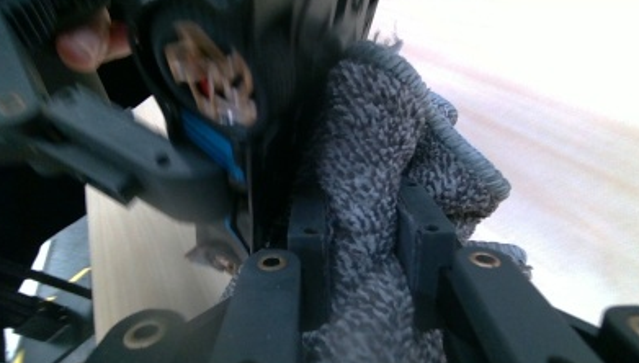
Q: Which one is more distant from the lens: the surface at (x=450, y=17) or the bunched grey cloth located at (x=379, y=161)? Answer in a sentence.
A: Of the pair the surface at (x=450, y=17) and the bunched grey cloth located at (x=379, y=161), the one farther out is the surface at (x=450, y=17).
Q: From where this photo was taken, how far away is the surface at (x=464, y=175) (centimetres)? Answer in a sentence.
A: From the viewpoint of this photo, the surface at (x=464, y=175) is 9.3cm away.
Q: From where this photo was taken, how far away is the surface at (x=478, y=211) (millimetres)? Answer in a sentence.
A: In camera coordinates, the surface at (x=478, y=211) has a depth of 98mm.
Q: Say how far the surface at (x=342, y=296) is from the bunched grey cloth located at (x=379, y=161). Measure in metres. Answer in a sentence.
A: distance from the surface at (x=342, y=296) to the bunched grey cloth located at (x=379, y=161) is roughly 0.032m
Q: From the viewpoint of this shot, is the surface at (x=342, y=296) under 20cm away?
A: Yes.
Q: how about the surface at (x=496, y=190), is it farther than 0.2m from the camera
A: No.
